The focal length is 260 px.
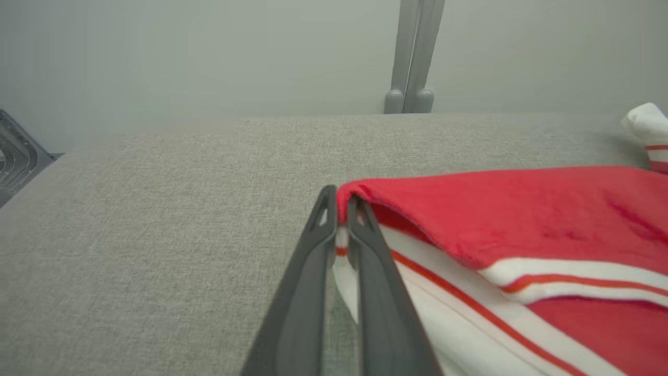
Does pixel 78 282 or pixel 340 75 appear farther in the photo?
pixel 340 75

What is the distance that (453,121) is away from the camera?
0.809ft

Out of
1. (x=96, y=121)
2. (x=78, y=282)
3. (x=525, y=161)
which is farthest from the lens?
(x=96, y=121)

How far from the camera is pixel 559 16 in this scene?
0.42 meters

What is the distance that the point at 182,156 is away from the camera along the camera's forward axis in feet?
0.72

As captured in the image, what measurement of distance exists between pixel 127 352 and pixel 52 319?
0.183ft

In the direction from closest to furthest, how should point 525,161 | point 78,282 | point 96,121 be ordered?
point 78,282 < point 525,161 < point 96,121

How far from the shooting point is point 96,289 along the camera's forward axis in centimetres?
13.9

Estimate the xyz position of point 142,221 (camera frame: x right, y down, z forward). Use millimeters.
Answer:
(-130, 28, 170)

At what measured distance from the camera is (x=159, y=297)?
0.437ft

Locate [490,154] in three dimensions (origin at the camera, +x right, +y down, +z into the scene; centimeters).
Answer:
(12.6, -2.1, 20.2)

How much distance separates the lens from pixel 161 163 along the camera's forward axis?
0.21 meters

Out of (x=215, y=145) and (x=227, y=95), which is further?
(x=227, y=95)

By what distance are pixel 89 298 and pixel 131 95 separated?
600 mm

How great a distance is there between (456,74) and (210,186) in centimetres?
51.4

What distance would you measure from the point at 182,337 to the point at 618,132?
373mm

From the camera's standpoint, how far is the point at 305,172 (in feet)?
0.64

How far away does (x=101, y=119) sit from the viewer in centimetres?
61.6

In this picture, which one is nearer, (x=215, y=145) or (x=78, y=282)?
(x=78, y=282)

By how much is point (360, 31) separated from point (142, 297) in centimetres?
48.8

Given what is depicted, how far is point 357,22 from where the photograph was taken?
0.45 metres

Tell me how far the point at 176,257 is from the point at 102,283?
0.04m

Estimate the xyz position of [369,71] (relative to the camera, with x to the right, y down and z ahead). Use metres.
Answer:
(0.072, -0.218, 0.510)
